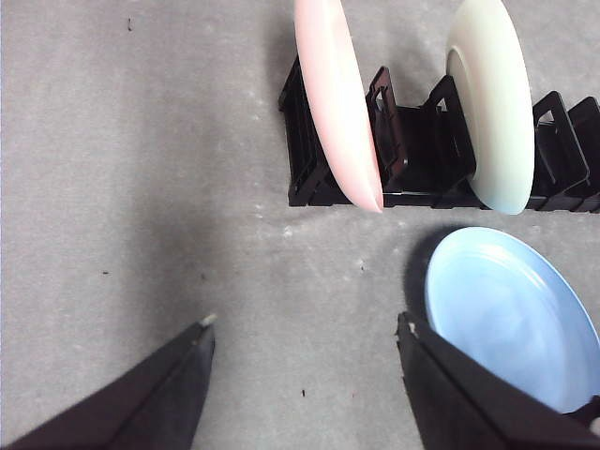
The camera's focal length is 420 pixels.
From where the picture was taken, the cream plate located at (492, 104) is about 12.4 inches away.
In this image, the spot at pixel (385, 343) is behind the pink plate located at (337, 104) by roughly 3.5 inches.
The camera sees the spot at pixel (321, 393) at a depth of 13.6 inches.
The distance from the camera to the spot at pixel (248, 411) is 12.7 inches.
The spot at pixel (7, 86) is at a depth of 14.0 inches.
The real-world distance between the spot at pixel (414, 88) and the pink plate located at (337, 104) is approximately 10.1 inches.
